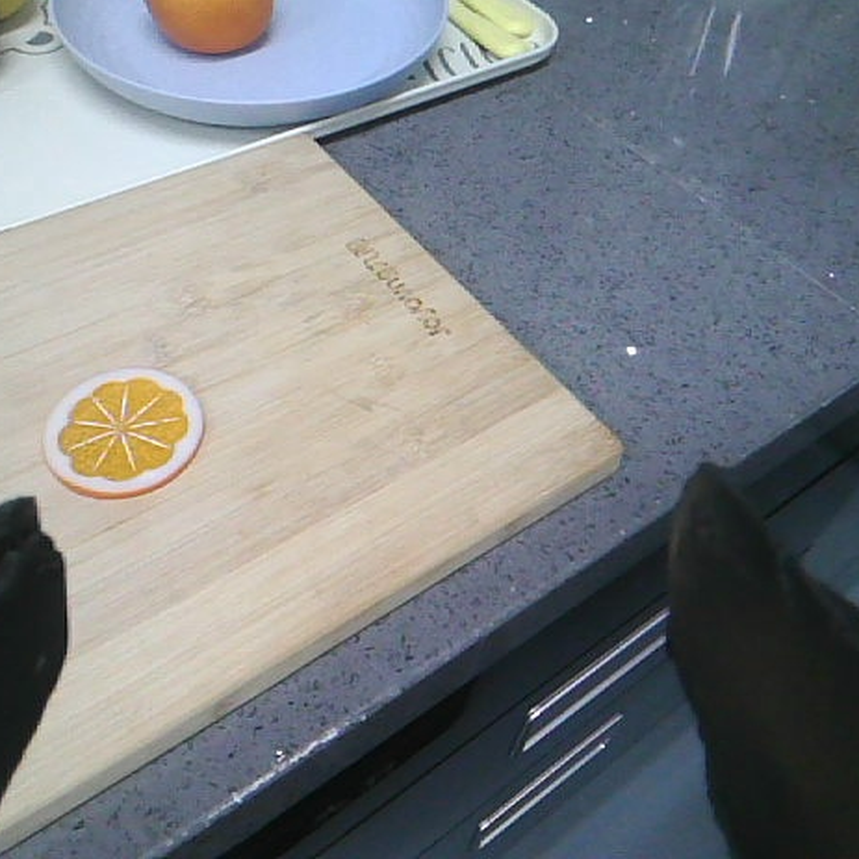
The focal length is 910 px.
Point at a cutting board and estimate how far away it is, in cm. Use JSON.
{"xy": [386, 433], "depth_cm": 34.9}
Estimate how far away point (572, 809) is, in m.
1.11
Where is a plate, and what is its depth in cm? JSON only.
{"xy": [349, 32], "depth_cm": 55.9}
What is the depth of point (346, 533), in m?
0.32
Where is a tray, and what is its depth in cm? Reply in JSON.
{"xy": [0, 154], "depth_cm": 46.8}
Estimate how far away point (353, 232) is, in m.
0.42
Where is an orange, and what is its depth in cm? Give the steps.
Position in the image: (210, 10)
Endpoints: (149, 11), (271, 11)
Apparent size = 271 − 149 = 122 px
Physical size ≈ 6.7 cm
Depth = focal length × physical size ÷ apparent size = 910 × 6.7 ÷ 122 = 50.0 cm
